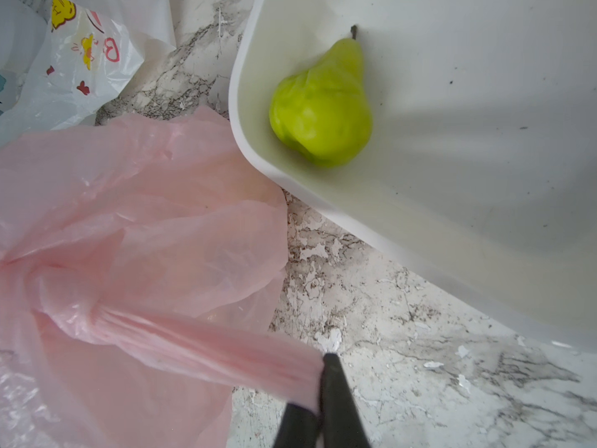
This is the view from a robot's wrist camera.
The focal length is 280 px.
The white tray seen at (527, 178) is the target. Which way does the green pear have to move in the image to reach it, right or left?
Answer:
Right.
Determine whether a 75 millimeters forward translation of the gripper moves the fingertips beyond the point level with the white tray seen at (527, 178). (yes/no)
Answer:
No.
